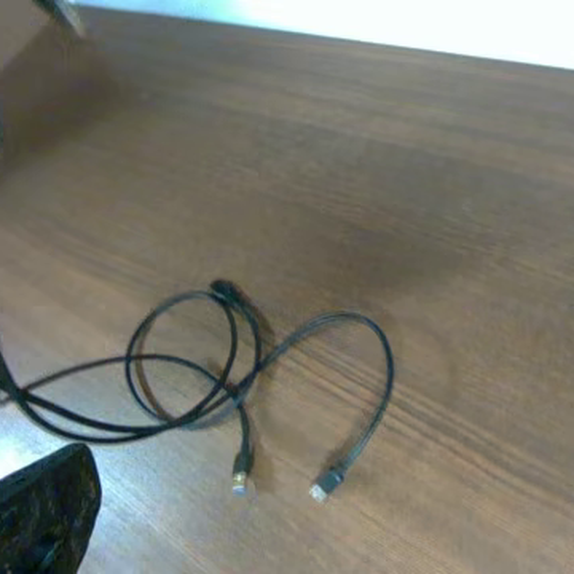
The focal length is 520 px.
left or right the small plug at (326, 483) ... left
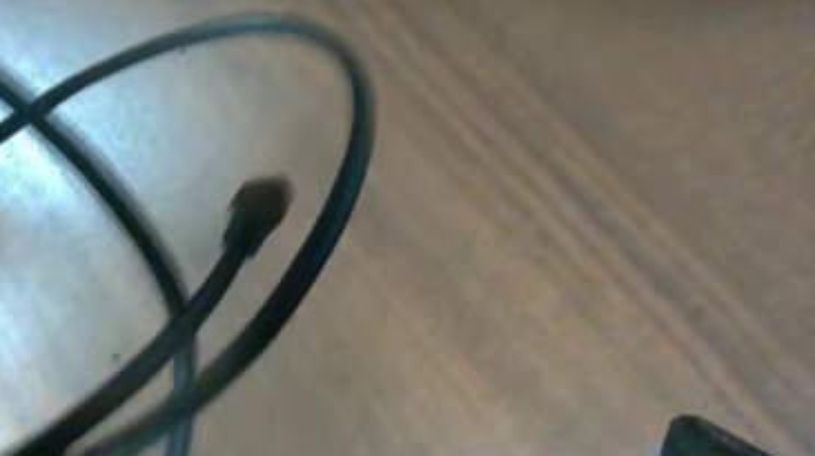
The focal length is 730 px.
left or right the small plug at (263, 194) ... left
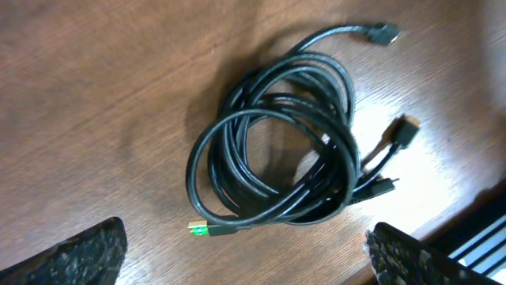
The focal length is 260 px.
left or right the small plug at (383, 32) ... right
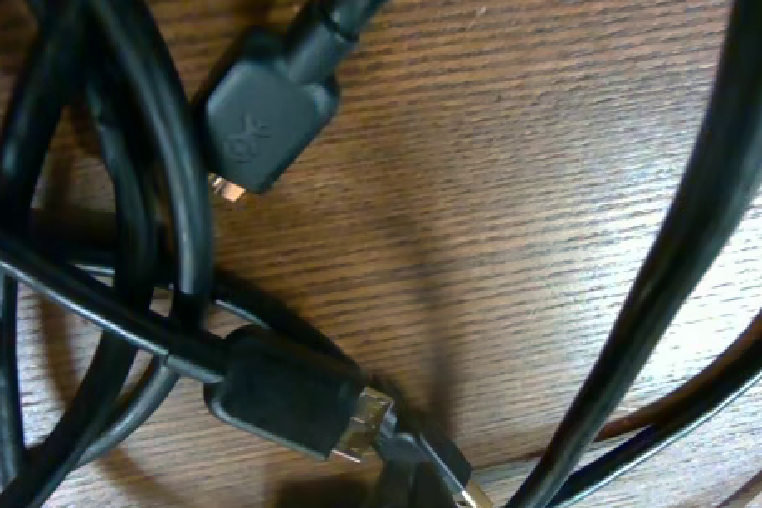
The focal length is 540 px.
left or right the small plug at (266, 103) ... left
